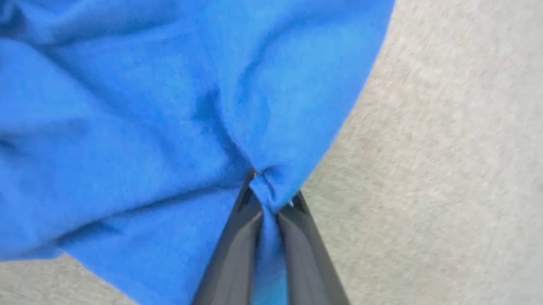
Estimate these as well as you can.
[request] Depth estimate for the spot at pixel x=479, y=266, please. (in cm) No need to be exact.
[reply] 18 cm
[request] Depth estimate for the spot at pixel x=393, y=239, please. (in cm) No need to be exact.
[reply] 16 cm
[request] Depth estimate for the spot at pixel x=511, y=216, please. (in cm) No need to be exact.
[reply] 19 cm
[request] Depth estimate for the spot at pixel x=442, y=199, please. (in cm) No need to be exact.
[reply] 17 cm
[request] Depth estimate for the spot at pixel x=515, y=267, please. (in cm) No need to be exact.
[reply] 19 cm
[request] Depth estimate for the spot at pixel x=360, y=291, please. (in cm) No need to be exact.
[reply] 16 cm
